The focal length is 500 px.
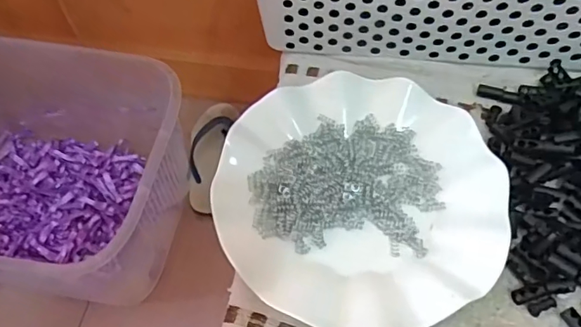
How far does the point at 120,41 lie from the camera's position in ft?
3.040

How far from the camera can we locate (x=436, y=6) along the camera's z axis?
349 mm

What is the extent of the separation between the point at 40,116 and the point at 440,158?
0.858 metres

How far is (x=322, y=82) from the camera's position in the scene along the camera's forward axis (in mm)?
372

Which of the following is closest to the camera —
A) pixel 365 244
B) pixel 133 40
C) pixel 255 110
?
pixel 365 244

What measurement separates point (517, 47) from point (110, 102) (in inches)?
30.56

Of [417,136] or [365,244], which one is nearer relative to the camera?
[365,244]

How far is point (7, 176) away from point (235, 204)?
73.0 cm

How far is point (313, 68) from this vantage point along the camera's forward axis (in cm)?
40.7

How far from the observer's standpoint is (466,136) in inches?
13.60

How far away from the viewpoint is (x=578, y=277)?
30.3cm

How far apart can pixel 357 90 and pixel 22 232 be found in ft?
2.264

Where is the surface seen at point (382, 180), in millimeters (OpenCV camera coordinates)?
(63, 12, 343)

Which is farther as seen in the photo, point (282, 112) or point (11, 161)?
point (11, 161)

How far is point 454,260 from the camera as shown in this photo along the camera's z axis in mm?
304

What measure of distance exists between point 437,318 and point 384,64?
205 millimetres

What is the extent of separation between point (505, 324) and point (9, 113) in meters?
0.977

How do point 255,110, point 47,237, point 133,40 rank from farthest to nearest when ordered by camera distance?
point 133,40
point 47,237
point 255,110

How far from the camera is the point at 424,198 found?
0.336 metres

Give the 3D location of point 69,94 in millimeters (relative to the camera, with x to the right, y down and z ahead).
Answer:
(-437, -136, 979)

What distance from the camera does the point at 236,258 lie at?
0.302 meters

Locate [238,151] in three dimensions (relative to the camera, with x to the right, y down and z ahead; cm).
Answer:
(-3.6, -0.8, 34.2)
